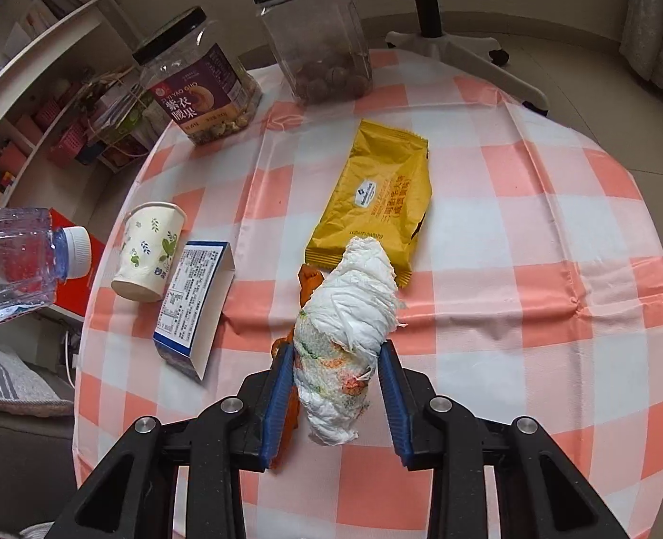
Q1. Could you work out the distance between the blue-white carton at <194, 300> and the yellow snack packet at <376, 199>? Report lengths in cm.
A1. 15.6 centimetres

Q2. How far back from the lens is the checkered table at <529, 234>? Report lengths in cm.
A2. 17.2 centimetres

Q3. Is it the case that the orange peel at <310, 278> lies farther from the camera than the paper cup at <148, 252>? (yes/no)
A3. no

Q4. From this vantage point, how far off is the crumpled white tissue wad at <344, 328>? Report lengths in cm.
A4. 11.0 centimetres

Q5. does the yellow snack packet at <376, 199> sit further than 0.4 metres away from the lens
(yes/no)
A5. no

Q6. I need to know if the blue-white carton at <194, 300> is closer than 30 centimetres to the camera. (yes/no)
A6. yes

